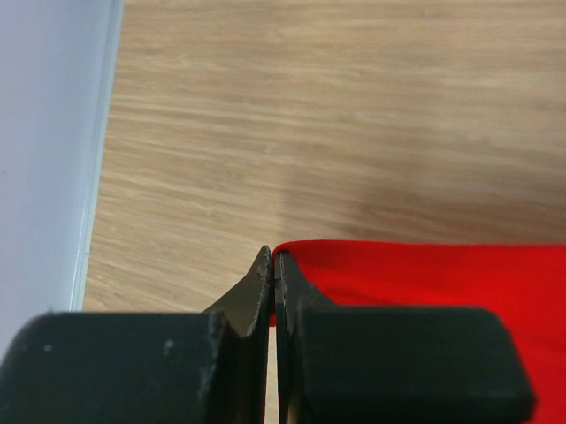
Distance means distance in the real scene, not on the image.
pixel x=188, y=266 to pixel x=228, y=338 dist: 24.6 cm
pixel x=524, y=226 to pixel x=313, y=13 straight line: 19.2 cm
pixel x=121, y=208 farther than pixel x=228, y=338 by: 25.8 cm
estimated depth of pixel x=524, y=226: 19.6 cm
pixel x=194, y=233 camera distance: 27.1 cm
nearest to cam (pixel x=188, y=266|pixel x=420, y=293): pixel x=420, y=293
